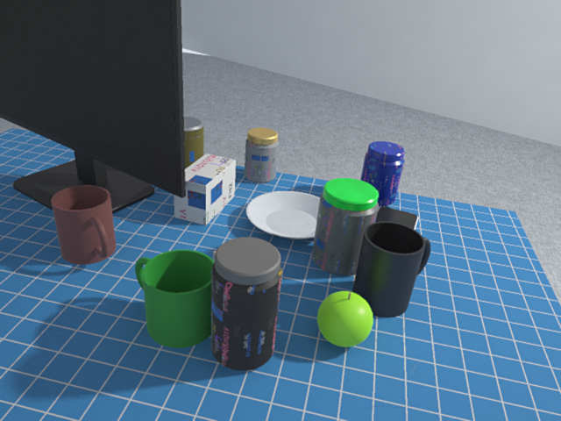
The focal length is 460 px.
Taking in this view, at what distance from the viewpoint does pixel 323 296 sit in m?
0.654

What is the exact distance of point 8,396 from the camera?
18.69 inches

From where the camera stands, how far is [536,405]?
1.704ft

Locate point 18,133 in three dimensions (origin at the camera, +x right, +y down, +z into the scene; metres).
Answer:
(-0.608, -0.178, 1.067)

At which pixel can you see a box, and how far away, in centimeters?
[206,189], 75.6 centimeters

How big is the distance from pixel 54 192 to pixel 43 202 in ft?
0.114

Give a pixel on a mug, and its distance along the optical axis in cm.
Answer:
(389, 269), 58.6 cm

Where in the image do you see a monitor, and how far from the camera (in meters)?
(97, 93), 0.727 meters

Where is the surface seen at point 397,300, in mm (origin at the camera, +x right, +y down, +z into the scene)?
(156, 120, 612)

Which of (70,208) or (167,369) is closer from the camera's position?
(167,369)

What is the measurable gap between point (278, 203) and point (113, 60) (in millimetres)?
367

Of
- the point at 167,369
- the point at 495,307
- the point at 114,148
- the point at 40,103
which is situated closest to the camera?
the point at 167,369

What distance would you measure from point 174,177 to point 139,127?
9.4 centimetres

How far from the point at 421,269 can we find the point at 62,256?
528 millimetres

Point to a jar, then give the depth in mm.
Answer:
(384, 169), 857 mm

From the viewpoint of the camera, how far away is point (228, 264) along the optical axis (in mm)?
468

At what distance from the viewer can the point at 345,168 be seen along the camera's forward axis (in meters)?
2.813

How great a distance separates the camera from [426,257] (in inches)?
26.00

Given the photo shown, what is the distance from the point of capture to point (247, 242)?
0.506 m

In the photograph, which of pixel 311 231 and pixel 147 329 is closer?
pixel 147 329

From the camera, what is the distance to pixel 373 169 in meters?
0.866
